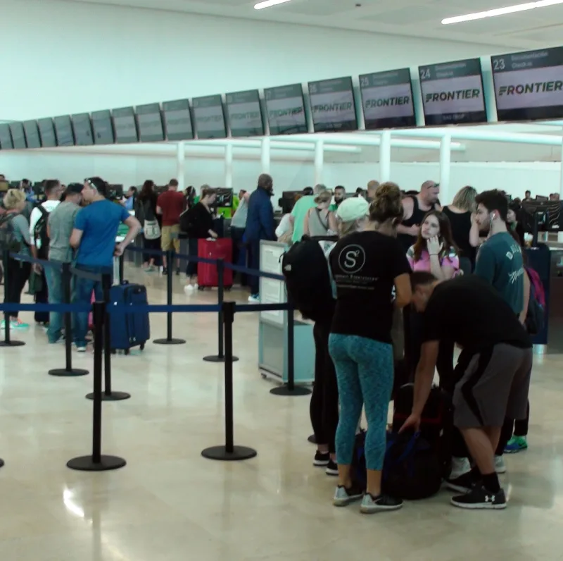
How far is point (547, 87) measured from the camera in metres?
8.96

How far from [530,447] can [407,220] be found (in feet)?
11.3

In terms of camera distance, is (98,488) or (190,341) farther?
(190,341)

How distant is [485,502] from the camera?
14.5 feet

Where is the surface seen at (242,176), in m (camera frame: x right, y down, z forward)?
(-1.15, -3.06, 26.83)

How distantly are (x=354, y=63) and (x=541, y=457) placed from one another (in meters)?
23.4

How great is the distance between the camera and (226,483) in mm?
4781

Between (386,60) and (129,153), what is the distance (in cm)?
869

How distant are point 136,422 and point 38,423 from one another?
0.64m

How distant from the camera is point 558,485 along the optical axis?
484cm

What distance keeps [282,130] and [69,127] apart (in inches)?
338

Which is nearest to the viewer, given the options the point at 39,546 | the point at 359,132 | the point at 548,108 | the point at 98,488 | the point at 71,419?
the point at 39,546

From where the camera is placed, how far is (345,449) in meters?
4.41

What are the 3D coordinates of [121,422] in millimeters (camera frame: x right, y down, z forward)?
(-1053, 933, 5984)

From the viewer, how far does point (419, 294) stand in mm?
4312

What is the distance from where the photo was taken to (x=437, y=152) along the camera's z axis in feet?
79.9

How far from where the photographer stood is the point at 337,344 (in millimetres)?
4211

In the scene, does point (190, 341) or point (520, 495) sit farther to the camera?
point (190, 341)

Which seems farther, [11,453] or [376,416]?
[11,453]

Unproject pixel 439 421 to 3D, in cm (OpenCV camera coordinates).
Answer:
(81, 72, 464)

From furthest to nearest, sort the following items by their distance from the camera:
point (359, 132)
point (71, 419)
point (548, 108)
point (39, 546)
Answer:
point (359, 132)
point (548, 108)
point (71, 419)
point (39, 546)

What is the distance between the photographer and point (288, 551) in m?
3.85

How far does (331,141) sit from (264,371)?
1637cm
